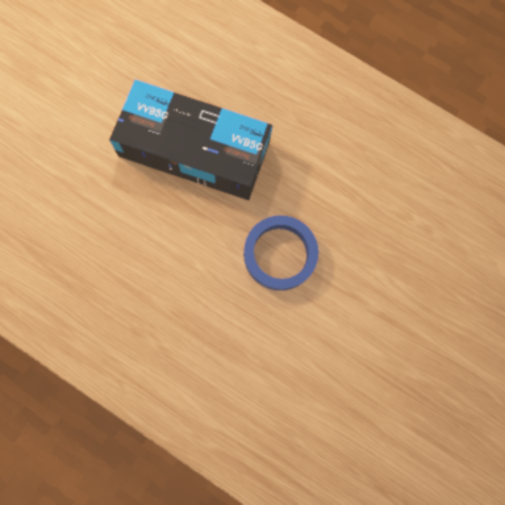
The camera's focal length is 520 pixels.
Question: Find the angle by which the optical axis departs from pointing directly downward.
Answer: 12 deg

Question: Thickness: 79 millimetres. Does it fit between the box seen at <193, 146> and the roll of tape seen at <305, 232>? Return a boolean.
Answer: False

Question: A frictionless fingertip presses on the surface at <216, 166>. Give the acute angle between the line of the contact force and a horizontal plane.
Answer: 89 deg

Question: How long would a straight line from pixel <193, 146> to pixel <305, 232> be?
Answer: 193 millimetres

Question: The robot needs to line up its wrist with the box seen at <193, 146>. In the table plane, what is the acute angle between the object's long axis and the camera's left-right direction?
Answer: 19 deg

